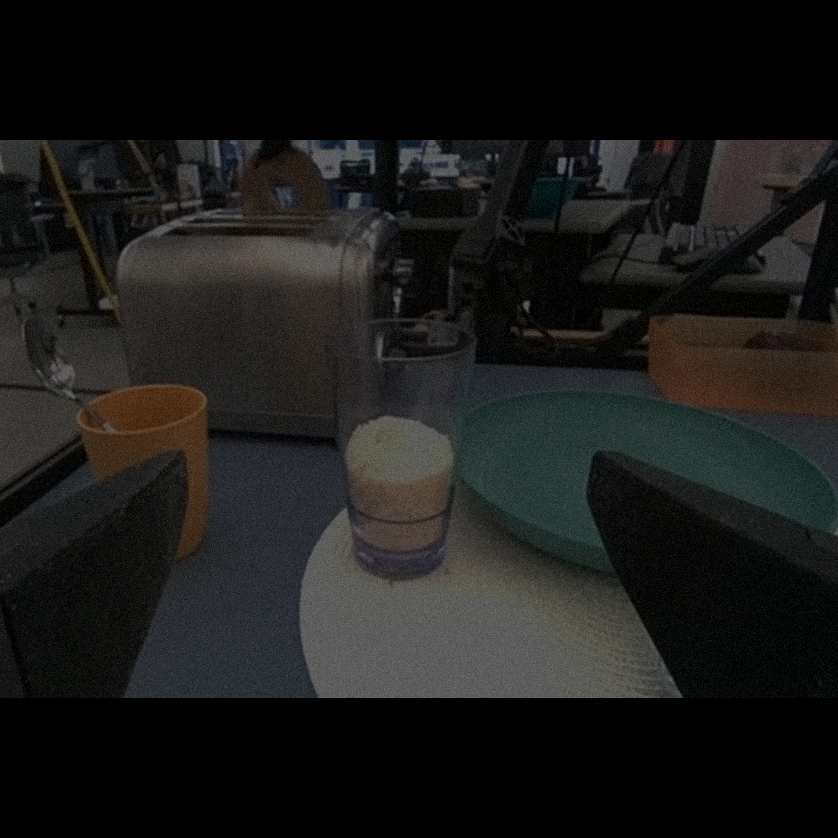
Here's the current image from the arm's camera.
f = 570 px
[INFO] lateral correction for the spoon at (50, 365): Left
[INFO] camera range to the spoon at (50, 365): 35.1 cm
